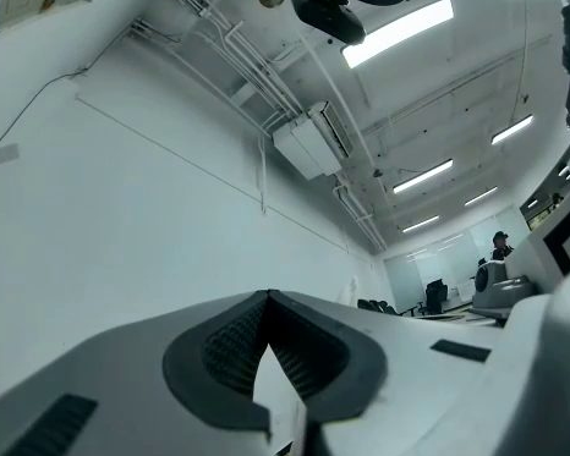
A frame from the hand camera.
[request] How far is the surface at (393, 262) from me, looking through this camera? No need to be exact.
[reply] 6.0 meters
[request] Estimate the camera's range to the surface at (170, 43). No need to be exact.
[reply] 0.9 meters
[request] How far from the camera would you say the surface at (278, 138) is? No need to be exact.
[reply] 1.9 meters
